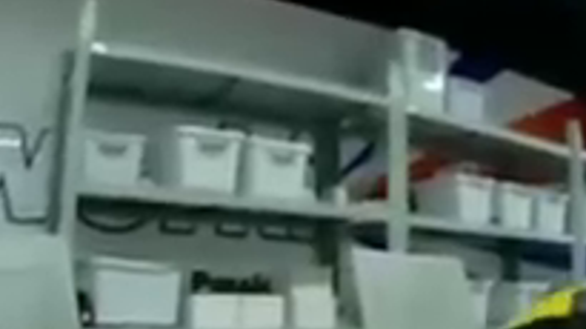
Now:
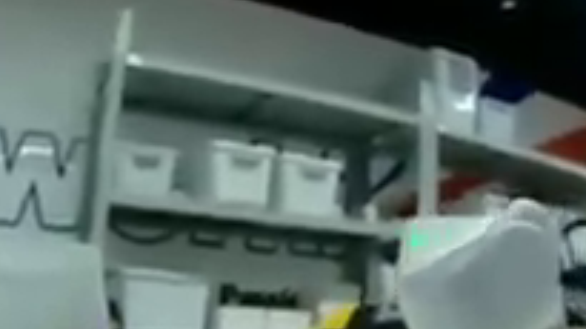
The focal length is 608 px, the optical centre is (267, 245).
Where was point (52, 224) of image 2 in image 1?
[21, 217]
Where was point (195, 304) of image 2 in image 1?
[168, 293]
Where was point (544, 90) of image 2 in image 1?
[513, 68]
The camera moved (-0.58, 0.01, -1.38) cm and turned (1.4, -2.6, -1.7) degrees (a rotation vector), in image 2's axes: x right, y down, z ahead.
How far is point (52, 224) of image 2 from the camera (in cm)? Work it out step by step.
Same point in image 1: (21, 217)
Lens distortion: too large to triangulate
Depth by eye ≈ 286.1 cm
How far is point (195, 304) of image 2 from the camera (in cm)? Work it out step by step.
Same point in image 1: (168, 293)
Lens distortion: small
Corrected for the turn = (168, 293) rotated by (-1.4, 2.6, 1.7) degrees = (194, 305)
Shift in x = 194 - 195 = -1 px, too small to triangulate
Depth by eye ≈ 275.5 cm
